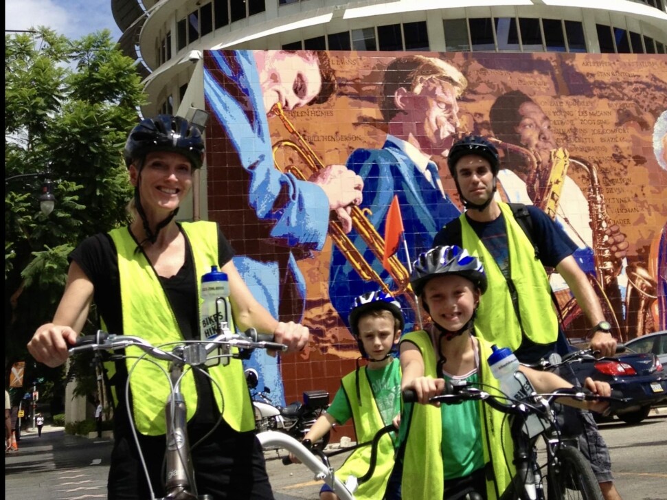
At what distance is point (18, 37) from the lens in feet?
79.6

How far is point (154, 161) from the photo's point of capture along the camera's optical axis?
3.62 m

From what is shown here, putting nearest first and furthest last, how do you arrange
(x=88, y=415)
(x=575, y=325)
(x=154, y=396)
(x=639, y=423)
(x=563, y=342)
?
(x=154, y=396) < (x=563, y=342) < (x=639, y=423) < (x=575, y=325) < (x=88, y=415)

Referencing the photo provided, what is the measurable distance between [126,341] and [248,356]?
45 cm

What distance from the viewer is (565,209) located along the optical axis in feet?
73.9

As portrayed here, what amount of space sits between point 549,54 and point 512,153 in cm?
278

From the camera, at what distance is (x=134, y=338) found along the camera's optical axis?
126 inches

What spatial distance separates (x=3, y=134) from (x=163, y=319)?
845mm

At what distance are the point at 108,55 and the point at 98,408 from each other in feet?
65.0

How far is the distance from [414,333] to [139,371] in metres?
1.21

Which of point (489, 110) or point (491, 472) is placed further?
point (489, 110)

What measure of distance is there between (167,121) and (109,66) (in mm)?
19880

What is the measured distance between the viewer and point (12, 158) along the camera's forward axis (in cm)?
2080

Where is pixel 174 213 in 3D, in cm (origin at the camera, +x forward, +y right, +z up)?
(374, -63, 14)

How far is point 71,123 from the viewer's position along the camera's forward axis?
20569mm

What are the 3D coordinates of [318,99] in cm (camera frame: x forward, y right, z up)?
(2216, -35, 351)

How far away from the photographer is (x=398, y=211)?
21.7 m

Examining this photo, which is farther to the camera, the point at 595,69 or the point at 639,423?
the point at 595,69

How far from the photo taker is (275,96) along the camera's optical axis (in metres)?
22.0

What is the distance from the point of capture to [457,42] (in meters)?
29.6

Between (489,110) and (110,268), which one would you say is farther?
(489,110)

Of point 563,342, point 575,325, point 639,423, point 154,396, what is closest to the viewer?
point 154,396

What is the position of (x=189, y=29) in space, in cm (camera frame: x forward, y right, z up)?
(3419, -520, 793)
